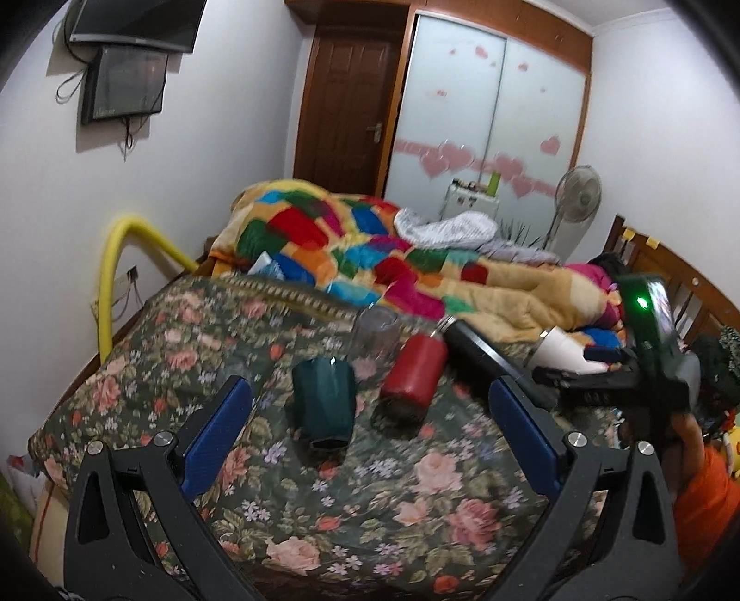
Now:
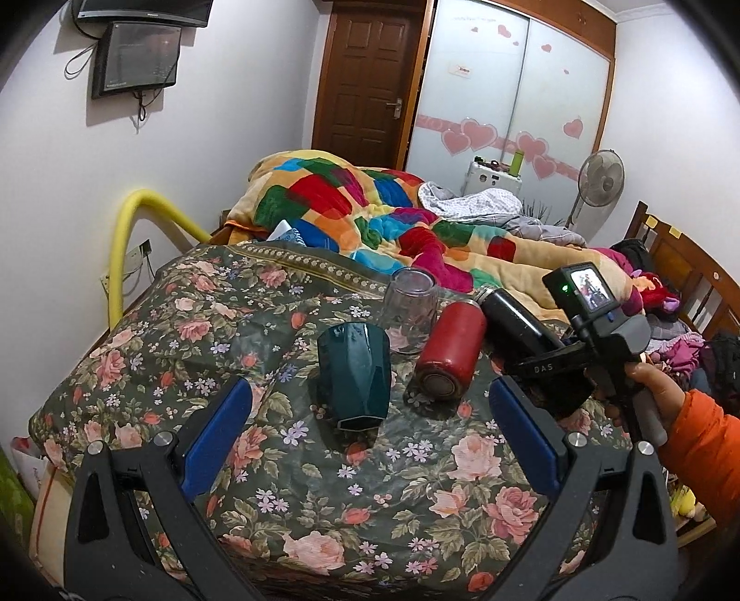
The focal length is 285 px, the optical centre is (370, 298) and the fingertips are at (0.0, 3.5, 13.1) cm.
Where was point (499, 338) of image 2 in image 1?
[461, 364]
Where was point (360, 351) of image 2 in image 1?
[328, 381]
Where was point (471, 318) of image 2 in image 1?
[431, 349]
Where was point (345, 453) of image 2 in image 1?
[318, 470]
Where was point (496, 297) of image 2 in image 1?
[458, 327]
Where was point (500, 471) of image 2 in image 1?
[461, 485]
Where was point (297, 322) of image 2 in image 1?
[275, 354]
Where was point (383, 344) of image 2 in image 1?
[348, 376]
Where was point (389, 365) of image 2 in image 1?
[354, 394]
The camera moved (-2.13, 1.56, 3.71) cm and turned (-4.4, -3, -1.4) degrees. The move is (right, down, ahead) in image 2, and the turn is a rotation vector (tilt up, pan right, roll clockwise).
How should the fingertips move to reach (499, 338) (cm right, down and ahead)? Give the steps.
In image 1: (461, 364)
Lens distortion: too large to triangulate
Depth ≈ 33.6 cm
Right of the camera ≈ 16.5 cm
Down from the camera ≈ 5.2 cm
From the fingertips = (right, down, depth) - fingertips = (16.5, 5.2, 33.6) - (0.0, 3.5, 13.1) = (16.5, 1.7, 20.5) cm
Between the fingers? no
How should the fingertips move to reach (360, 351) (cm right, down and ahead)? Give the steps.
In image 1: (328, 381)
Lens distortion: too large to triangulate
Depth ≈ 24.8 cm
Right of the camera = (x - centre x) · depth / focal length = (360 - 370) · 24.8 / 285 = -0.9 cm
Down from the camera = (y - centre y) · depth / focal length = (351 - 298) · 24.8 / 285 = 4.6 cm
From the fingertips = (right, down, depth) - fingertips = (-0.9, 4.6, 24.8) - (0.0, 3.5, 13.1) = (-0.9, 1.1, 11.7) cm
Between the fingers? no
